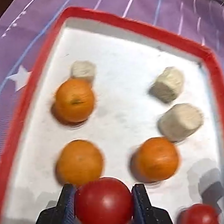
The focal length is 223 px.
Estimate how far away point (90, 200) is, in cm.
10.8
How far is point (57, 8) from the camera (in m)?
0.265
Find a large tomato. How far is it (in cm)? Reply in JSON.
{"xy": [104, 206], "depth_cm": 10.5}
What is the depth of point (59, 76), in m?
0.216
